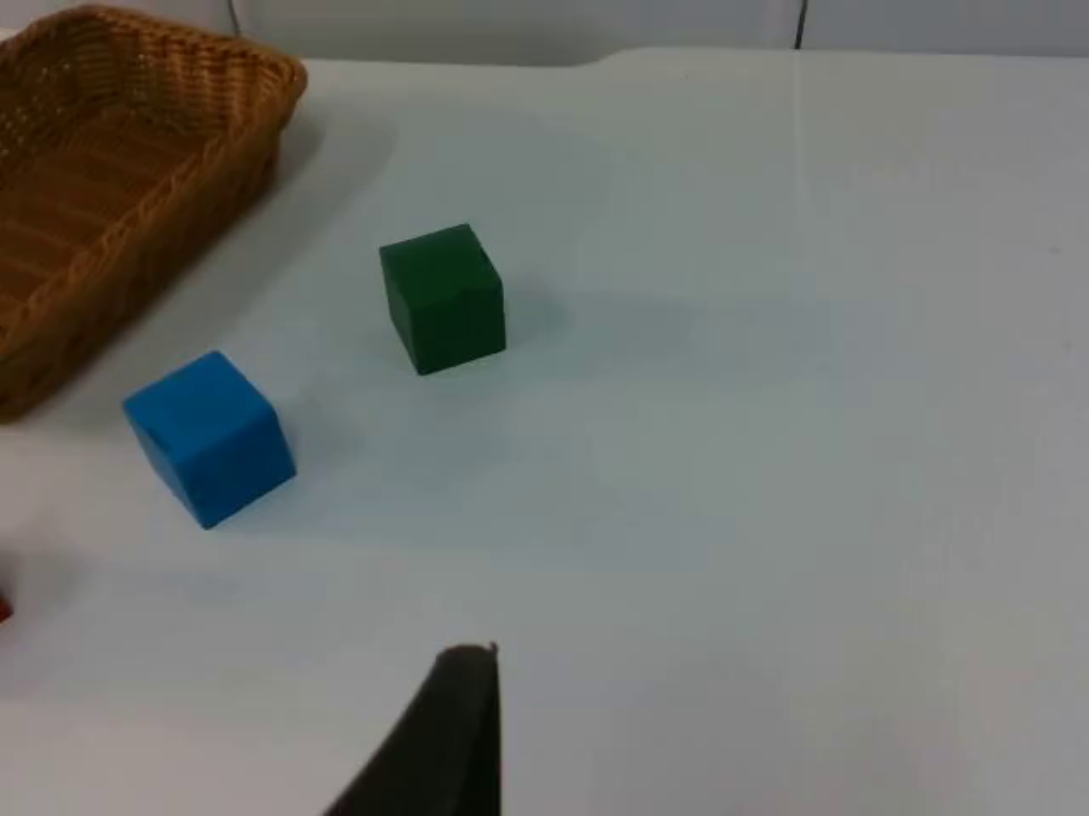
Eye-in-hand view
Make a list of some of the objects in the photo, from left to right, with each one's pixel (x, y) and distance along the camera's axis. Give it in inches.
- brown wicker basket: [130, 141]; 25.6 in
- blue cube: [220, 446]; 17.5 in
- green cube: [444, 294]; 19.5 in

